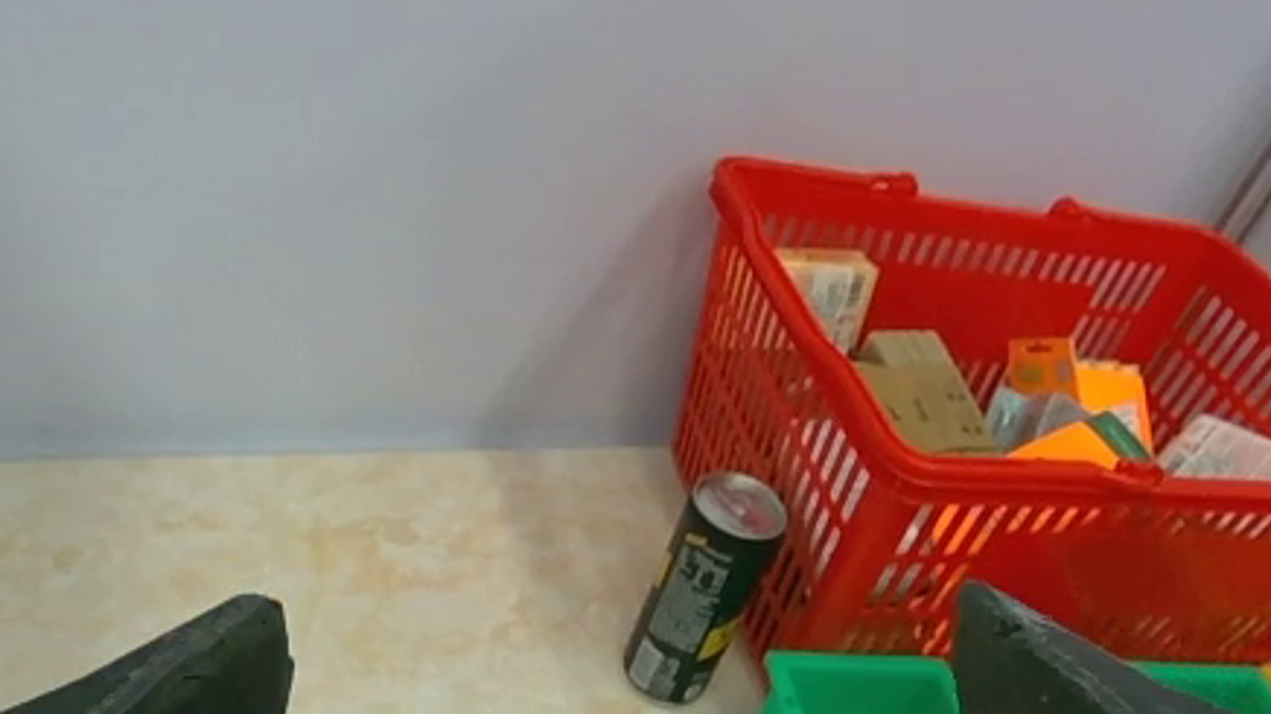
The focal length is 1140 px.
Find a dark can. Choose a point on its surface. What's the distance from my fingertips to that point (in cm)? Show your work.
Where the fingertips would meet: at (614, 618), depth ~ 14.9 cm
Dark can: at (730, 526), depth ~ 61.8 cm
Forward = object depth - fingertip depth = 61.8 - 14.9 = 46.9 cm
Right of the fingertips ~ 6.6 cm
Down from the fingertips ~ 1.1 cm
Total distance = sqrt(forward**2 + right**2 + down**2) = sqrt(46.9**2 + 6.6**2 + 1.1**2) = 47.4 cm
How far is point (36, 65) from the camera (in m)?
0.587
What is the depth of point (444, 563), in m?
0.747
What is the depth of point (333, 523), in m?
0.750
